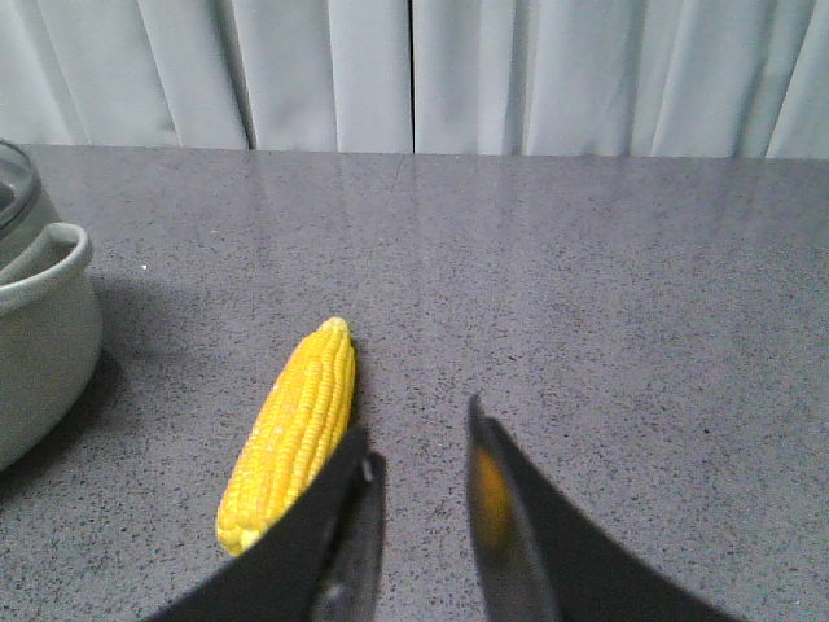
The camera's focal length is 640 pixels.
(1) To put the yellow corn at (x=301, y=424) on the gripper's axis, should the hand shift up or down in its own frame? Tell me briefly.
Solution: It's down.
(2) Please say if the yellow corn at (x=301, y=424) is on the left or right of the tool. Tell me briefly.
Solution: For the yellow corn at (x=301, y=424), it's left.
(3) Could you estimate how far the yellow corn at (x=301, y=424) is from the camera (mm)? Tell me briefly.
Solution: It's about 335 millimeters away.
